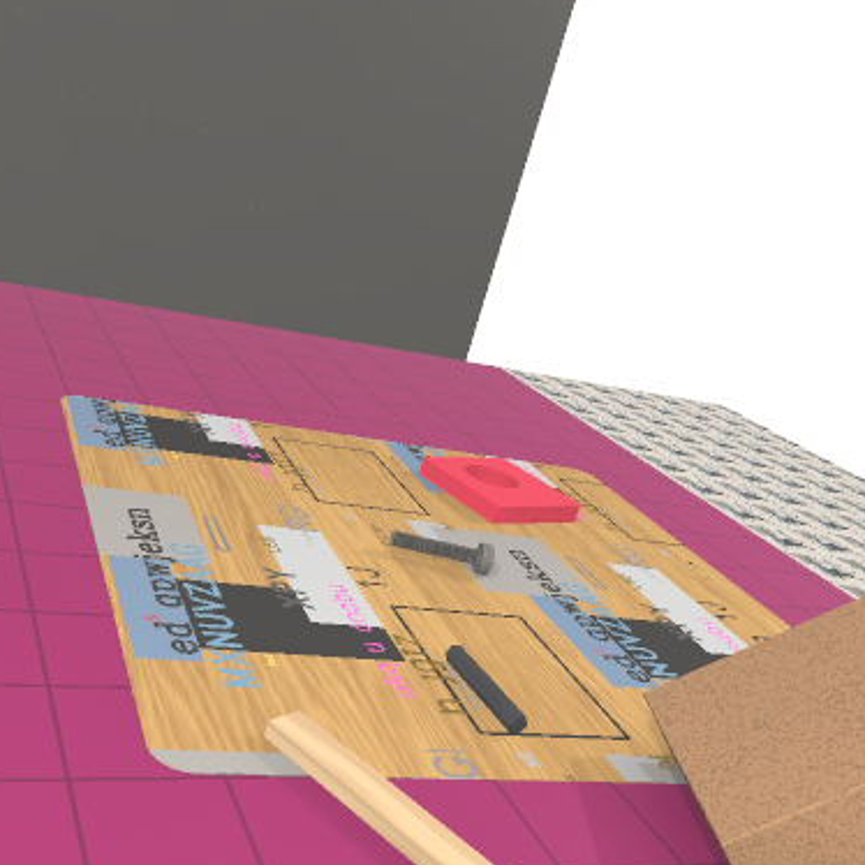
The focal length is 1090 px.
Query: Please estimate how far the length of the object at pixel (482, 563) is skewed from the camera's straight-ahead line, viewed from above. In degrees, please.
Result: 79
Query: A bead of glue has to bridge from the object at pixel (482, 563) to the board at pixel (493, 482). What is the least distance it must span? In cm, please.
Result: 6.7
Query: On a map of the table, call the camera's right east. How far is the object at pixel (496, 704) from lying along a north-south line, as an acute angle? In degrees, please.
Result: 33
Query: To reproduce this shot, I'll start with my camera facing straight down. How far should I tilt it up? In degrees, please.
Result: 75
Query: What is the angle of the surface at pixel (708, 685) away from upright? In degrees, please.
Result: 48
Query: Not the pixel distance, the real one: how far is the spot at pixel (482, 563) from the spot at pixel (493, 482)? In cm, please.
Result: 14.7
